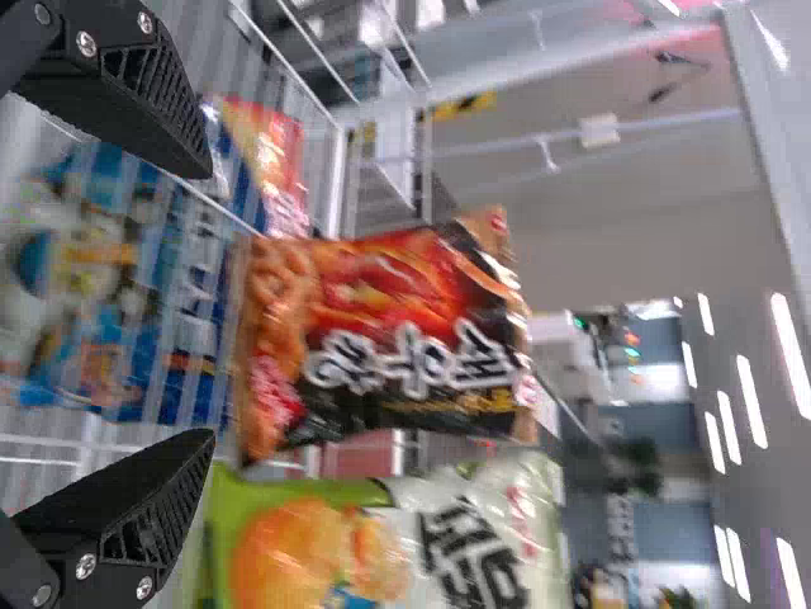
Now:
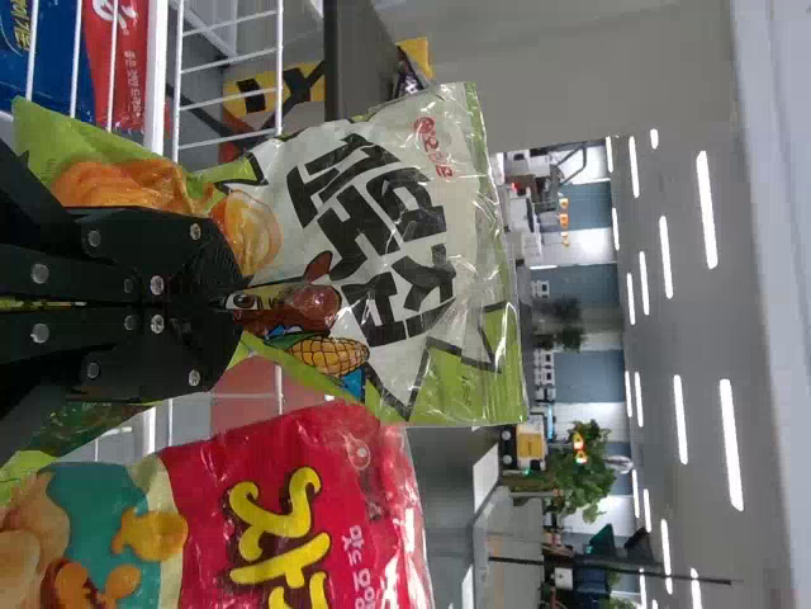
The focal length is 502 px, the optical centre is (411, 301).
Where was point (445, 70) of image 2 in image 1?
[516, 241]
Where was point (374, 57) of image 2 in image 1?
hidden
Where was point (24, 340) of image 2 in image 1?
on the gripper
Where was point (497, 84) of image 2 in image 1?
[566, 252]
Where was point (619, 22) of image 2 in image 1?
[682, 203]
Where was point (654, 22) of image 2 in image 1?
[717, 203]
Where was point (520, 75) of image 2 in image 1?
[588, 245]
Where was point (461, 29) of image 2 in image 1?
[532, 208]
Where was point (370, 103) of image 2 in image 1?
hidden
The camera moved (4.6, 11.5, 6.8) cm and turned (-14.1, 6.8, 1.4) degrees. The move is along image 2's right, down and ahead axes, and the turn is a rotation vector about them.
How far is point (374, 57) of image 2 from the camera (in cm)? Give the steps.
Match in image 1: hidden, so can't triangulate
Estimated depth ≈ 130.7 cm
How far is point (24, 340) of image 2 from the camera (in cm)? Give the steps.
Match in image 1: it moves with the camera, so can't triangulate
Estimated depth ≈ 9.4 cm
